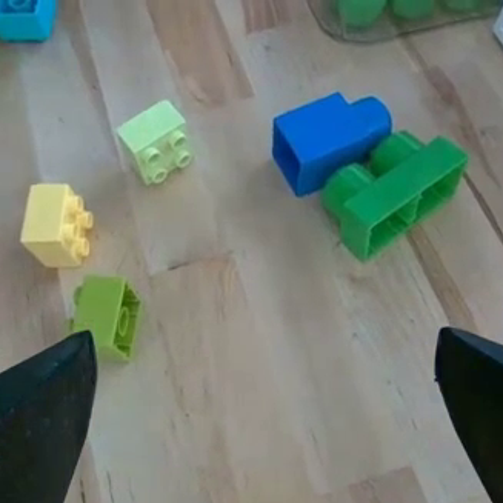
<question>Someone faces the lens and wants the blue brick seen at (331,131). Starting from the yellow brick seen at (57,223), which way should they reach, their left or right?</question>
<answer>left</answer>
<question>Counting the yellow brick seen at (57,223) and the small green brick seen at (153,137), how many lie further right in the image than the small green brick seen at (153,137): none or one?</question>
<answer>none</answer>
<question>In a horizontally flipped copy of this photo, which side would the blue brick seen at (331,131) be on compared with the small green brick seen at (153,137), left or right?</question>
<answer>left</answer>
